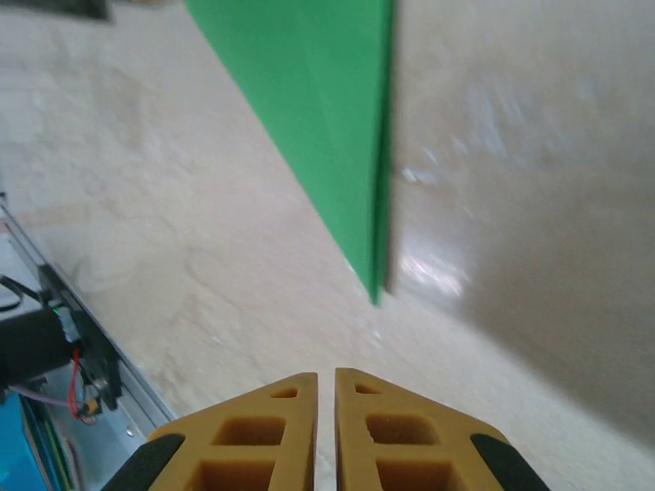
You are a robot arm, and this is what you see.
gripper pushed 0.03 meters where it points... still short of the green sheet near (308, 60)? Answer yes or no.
yes
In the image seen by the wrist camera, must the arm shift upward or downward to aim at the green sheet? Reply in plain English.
Move up in the image.
